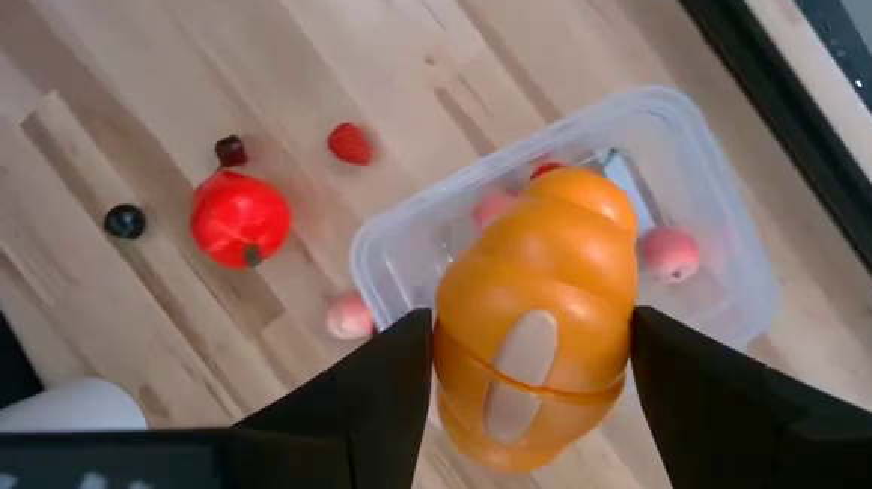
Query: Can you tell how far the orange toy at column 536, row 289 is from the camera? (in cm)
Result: 9.0
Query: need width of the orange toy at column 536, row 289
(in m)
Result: 0.038
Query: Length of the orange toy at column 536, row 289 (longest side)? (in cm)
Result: 6.4
